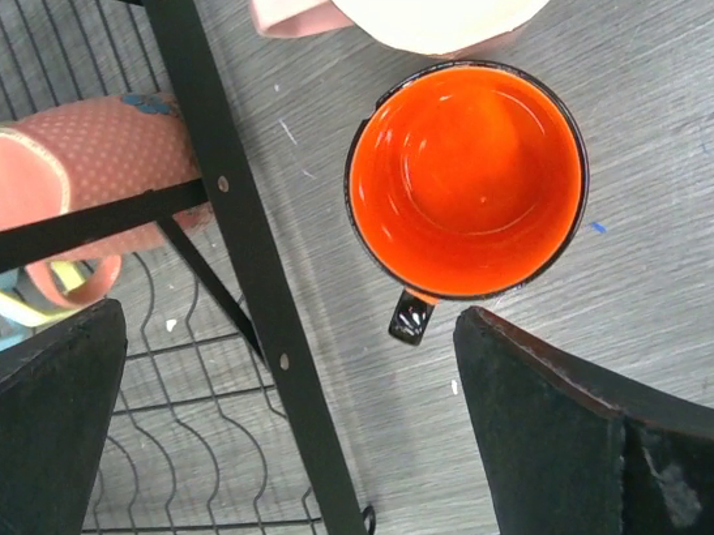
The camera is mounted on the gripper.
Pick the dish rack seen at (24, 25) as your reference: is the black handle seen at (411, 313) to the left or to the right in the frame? right
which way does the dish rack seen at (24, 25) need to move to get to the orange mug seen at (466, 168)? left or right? right
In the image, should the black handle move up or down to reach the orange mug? up
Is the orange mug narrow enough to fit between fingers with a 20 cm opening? yes
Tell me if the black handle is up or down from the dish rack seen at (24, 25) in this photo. down
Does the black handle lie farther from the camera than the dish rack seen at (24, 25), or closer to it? closer
